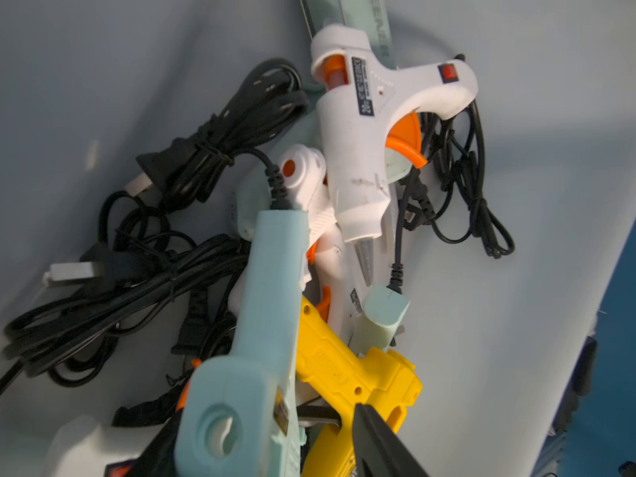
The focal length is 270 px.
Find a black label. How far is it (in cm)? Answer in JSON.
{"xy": [358, 63], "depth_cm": 13.7}
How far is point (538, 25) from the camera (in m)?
0.158
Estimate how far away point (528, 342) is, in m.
0.182
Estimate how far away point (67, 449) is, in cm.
10.7
